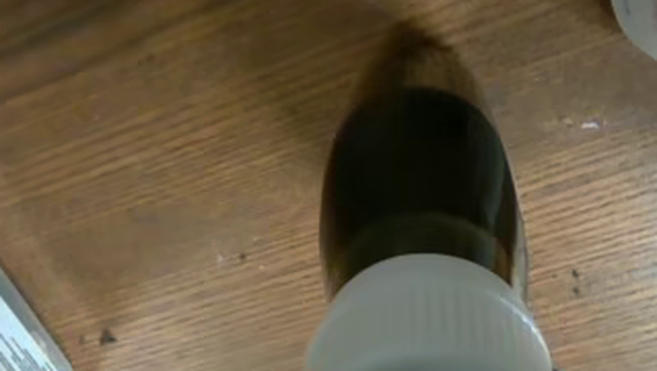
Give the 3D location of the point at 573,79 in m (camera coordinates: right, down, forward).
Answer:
(0.061, -0.026, 0.160)

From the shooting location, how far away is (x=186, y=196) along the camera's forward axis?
0.190 m

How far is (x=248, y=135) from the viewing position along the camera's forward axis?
0.591 ft

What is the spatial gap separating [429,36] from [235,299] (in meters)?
0.095

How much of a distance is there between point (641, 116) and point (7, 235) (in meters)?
0.181

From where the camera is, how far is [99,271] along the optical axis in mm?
205

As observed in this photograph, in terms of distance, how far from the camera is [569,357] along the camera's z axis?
0.189m

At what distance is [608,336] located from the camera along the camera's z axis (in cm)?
18.5

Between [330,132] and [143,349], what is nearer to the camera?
[330,132]

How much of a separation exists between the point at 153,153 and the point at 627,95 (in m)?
0.125

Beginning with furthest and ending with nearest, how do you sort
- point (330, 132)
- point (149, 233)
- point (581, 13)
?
point (149, 233) → point (330, 132) → point (581, 13)

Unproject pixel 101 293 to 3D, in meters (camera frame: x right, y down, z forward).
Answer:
(-0.067, 0.032, 0.208)

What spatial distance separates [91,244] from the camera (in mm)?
202

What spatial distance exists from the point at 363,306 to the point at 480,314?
0.014 meters

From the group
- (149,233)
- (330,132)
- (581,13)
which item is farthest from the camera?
(149,233)

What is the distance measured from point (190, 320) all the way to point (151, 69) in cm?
7.6

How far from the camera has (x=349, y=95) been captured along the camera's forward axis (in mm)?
171

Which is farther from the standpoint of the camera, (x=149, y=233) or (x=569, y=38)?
(x=149, y=233)

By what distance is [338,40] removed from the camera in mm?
166

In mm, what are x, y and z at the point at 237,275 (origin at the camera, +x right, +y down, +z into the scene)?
(-26, 26, 197)

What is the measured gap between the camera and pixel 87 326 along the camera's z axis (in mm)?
214

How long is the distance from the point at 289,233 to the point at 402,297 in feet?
0.373

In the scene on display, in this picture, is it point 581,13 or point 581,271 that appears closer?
point 581,13
